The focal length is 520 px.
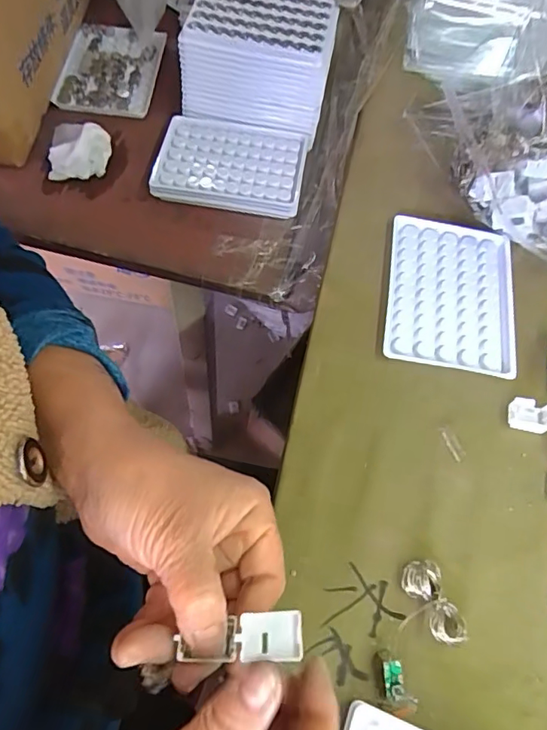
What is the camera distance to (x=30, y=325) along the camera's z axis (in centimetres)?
30.0

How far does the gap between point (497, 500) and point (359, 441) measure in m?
0.094

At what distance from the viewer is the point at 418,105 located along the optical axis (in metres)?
0.461

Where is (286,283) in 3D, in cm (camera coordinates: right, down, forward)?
(1.1, -6.9, 43.6)

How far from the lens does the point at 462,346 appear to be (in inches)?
14.52

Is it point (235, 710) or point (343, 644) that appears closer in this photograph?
point (235, 710)

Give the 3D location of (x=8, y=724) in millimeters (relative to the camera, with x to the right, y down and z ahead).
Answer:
(-135, 183, 261)

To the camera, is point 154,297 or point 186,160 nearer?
point 186,160

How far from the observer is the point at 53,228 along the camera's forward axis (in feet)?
1.471

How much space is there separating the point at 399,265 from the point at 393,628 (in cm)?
25.0

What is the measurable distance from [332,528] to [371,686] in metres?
0.084

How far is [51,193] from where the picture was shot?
18.01 inches

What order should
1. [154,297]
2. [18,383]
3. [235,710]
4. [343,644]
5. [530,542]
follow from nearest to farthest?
[235,710]
[18,383]
[343,644]
[530,542]
[154,297]

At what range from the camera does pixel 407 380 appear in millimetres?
354

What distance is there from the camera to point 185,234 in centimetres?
45.5

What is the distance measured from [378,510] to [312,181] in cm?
30.1

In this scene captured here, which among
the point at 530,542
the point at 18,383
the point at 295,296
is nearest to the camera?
the point at 18,383

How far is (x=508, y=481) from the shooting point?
333mm

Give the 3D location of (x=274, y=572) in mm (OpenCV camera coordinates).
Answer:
(1, 99, 244)

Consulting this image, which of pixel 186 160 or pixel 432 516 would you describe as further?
pixel 186 160

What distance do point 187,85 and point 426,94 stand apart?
0.217m

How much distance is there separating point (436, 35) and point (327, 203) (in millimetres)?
234

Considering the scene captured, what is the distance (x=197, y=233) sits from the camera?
45.6cm
